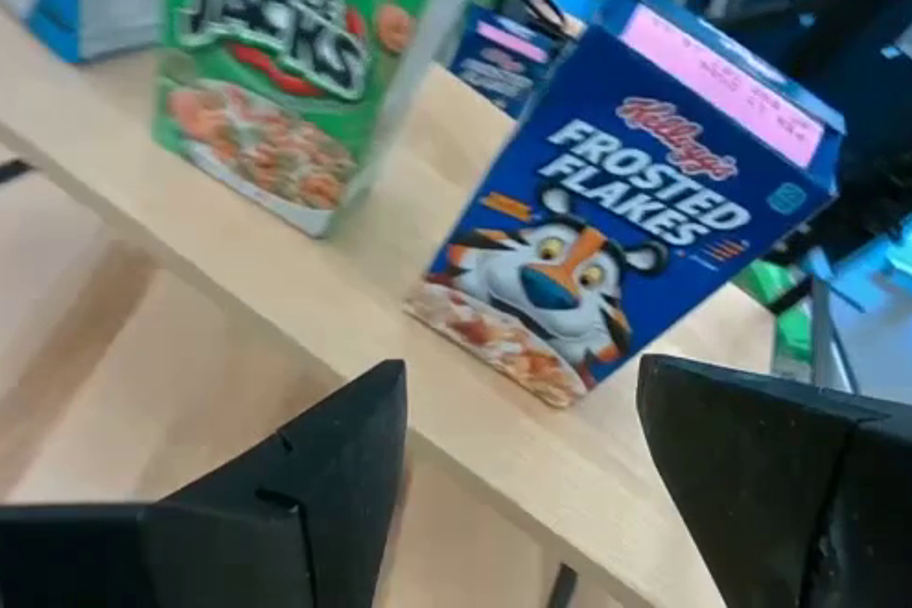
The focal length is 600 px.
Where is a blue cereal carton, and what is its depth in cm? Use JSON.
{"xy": [664, 168], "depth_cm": 15.5}
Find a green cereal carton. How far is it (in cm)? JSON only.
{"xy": [290, 15], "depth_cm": 16.6}
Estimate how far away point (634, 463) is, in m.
0.227
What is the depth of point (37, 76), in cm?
20.6
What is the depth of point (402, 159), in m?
0.274
